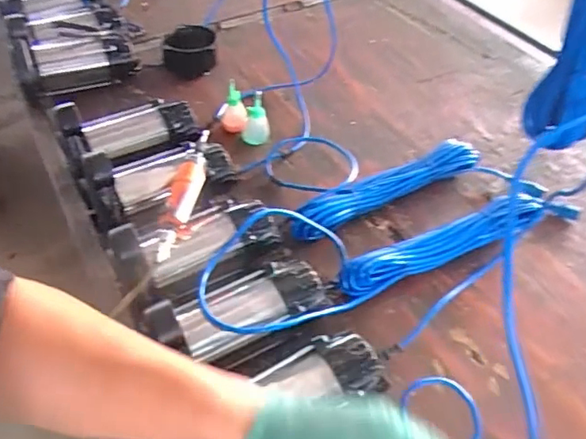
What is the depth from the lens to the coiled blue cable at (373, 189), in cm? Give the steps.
Opposite edges: (291, 231), (473, 146)
Physical span across the view ≈ 34.1 cm
Apparent span = √((473 - 291)² + (231 - 146)²) = 201 px
Focal length ≈ 520 px
Depth = focal length × physical span / apparent span = 520 × 34.1 / 201 = 88.2 cm
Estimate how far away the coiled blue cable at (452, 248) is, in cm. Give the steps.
Opposite edges: (340, 286), (542, 201)
Physical span across the view ≈ 33.8 cm
Apparent span = √((542 - 340)² + (286 - 201)²) = 219 px
Depth = focal length × physical span / apparent span = 520 × 33.8 / 219 = 80.3 cm
